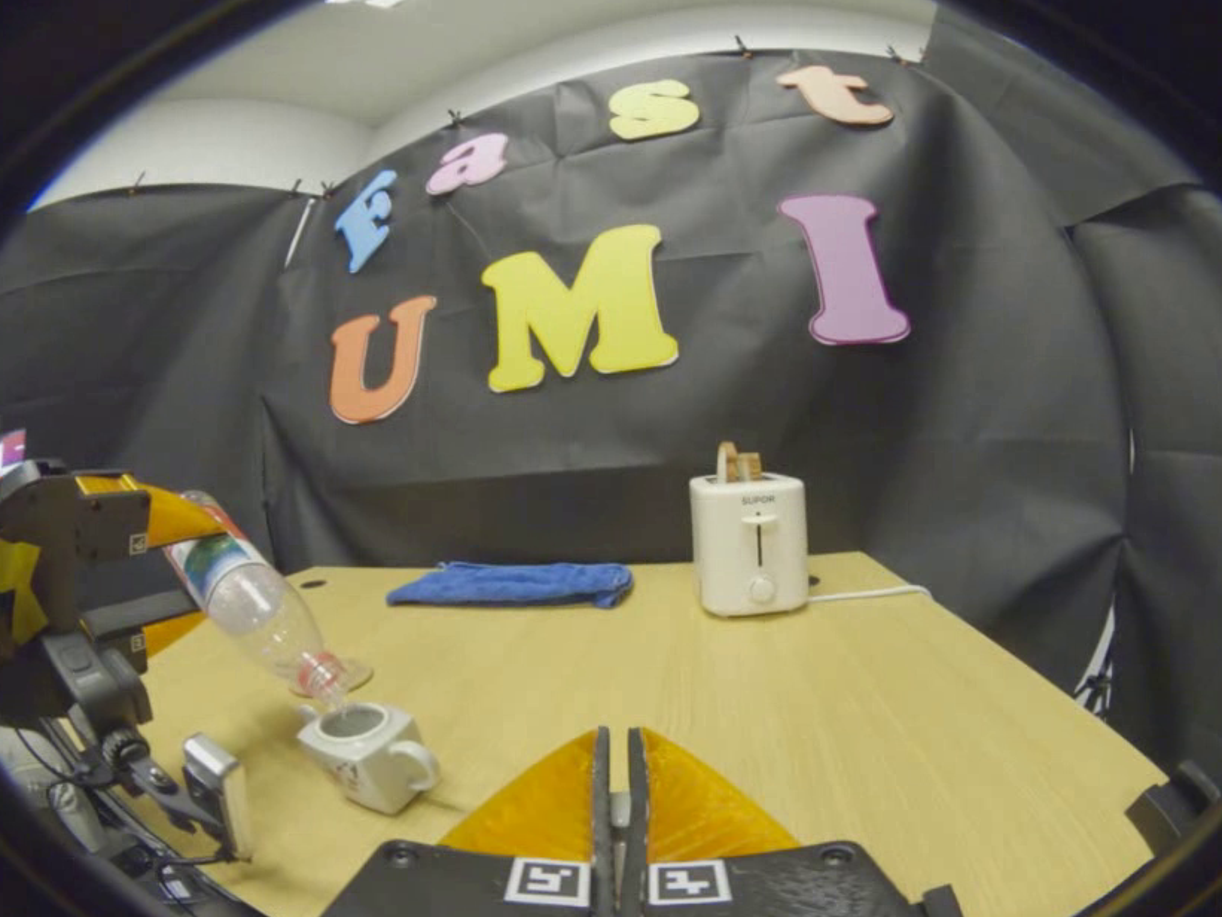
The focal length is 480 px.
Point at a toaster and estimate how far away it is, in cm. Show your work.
Pixel: (752, 544)
Opposite edges: (691, 532), (806, 525)
Size in pixels = √((806 - 691)² + (532 - 525)²) = 115 px
True size ≈ 13.1 cm
Distance from the camera = focal length · true size / size in pixels = 480 · 13.1 / 115 = 54.7 cm
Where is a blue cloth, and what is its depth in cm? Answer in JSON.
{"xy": [511, 584], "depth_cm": 65.5}
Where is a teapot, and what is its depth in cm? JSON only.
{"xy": [366, 751], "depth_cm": 19.0}
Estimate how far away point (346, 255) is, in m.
0.93
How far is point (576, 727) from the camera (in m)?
0.32
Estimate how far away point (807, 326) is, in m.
0.62
